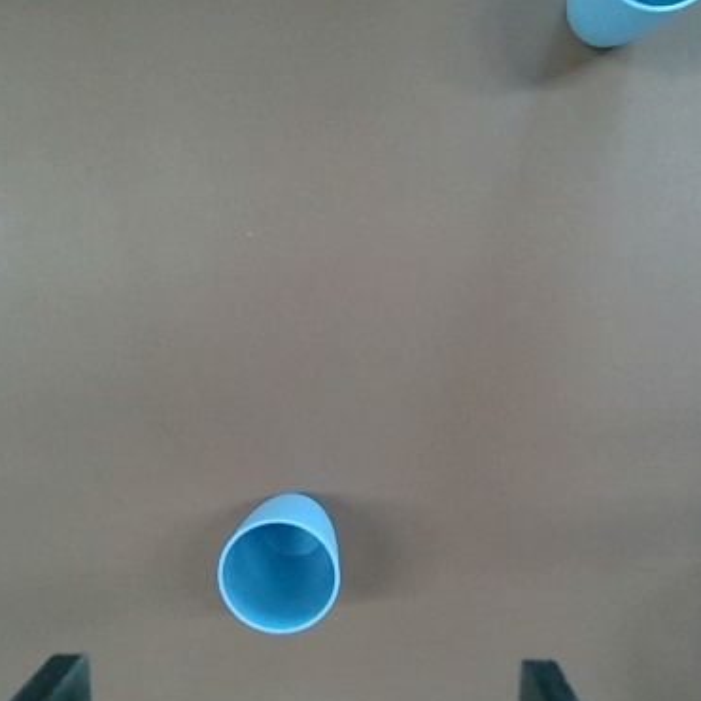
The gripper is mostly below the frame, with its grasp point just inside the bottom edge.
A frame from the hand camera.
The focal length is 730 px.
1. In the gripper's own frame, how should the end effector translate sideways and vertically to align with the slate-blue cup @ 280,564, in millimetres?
left 46 mm; down 101 mm
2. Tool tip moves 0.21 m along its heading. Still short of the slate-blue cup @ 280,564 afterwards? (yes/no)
yes
